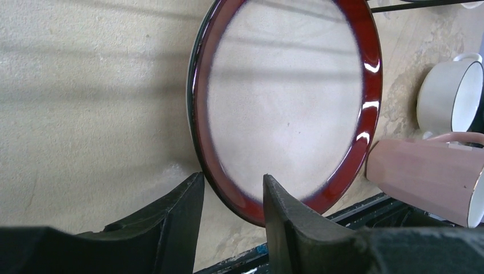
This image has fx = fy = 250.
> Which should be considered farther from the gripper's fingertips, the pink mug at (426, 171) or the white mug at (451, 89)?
The white mug
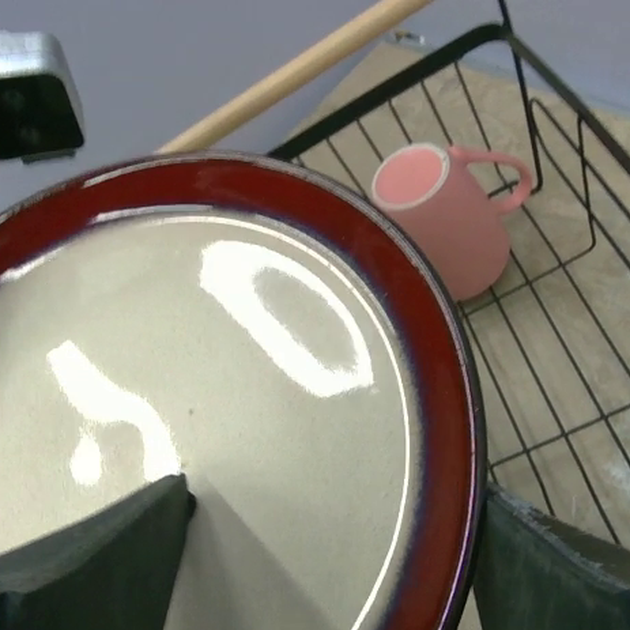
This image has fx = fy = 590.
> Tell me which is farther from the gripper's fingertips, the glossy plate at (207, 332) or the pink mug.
The pink mug
